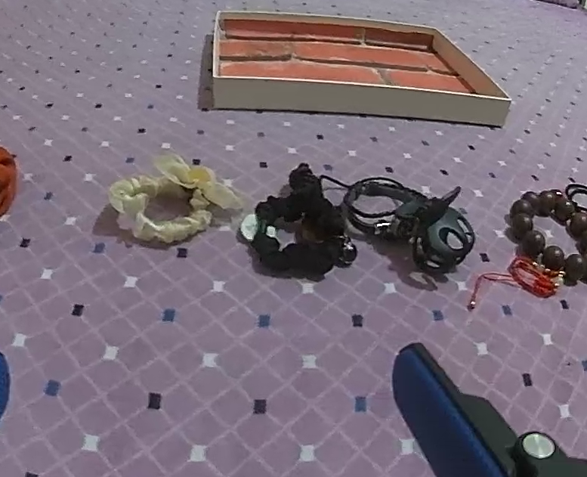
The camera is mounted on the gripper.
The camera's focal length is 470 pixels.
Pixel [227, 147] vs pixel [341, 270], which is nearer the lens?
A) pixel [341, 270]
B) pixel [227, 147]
A)

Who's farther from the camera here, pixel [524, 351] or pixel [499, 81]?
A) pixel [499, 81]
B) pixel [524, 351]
A)

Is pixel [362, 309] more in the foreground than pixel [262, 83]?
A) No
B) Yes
B)

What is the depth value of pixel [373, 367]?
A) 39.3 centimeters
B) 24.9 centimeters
B)

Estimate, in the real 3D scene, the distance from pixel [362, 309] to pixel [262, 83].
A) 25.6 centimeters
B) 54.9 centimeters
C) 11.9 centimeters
A)

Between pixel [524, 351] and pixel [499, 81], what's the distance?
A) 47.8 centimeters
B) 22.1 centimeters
A)

